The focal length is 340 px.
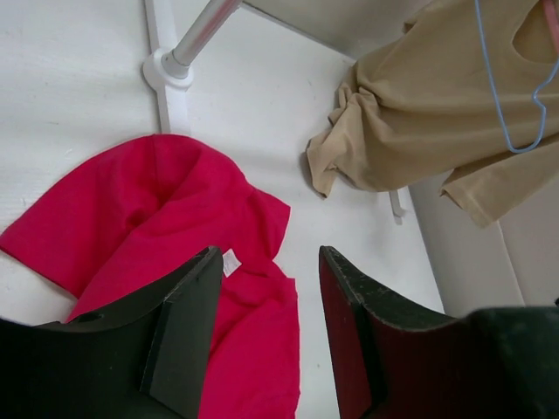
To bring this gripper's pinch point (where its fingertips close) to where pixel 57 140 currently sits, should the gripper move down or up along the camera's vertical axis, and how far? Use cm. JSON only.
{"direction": "up", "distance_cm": 9.0}

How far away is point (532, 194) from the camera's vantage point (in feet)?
1.590

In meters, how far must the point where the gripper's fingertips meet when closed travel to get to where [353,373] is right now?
0.077

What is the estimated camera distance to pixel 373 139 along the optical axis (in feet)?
2.233

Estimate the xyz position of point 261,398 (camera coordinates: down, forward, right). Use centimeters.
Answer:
(21.2, 39.1, -2.3)

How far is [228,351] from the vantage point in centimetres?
36.9

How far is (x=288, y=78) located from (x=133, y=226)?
423mm

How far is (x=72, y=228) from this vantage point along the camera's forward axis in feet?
1.046

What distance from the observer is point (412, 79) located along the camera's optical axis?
657 millimetres

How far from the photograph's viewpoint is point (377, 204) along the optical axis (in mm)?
699

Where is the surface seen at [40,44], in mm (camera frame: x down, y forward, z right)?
(-178, 354, -252)

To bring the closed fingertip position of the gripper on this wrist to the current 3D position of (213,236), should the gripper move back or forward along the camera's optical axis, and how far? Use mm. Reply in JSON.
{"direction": "forward", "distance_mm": 222}

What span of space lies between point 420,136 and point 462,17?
0.701ft

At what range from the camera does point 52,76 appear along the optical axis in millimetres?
352

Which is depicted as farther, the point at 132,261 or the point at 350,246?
the point at 350,246

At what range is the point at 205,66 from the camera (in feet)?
1.635

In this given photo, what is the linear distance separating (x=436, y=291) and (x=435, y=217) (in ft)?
0.577

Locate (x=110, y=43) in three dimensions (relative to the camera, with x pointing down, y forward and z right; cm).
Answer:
(-20.6, 40.7, -20.6)

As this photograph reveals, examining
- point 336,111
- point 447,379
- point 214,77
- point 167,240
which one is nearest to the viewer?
point 447,379

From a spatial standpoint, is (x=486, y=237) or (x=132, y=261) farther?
(x=486, y=237)

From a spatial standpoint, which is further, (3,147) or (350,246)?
(350,246)

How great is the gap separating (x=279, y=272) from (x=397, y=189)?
15.99 inches

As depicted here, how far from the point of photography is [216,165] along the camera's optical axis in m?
0.387

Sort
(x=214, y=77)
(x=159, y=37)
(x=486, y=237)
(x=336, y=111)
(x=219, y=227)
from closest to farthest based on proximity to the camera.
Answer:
(x=219, y=227), (x=159, y=37), (x=214, y=77), (x=336, y=111), (x=486, y=237)

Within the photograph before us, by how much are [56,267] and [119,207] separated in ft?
0.245

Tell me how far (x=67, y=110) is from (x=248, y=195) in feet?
0.703

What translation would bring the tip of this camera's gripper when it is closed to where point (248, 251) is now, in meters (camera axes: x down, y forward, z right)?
(0.032, 0.293, -0.037)
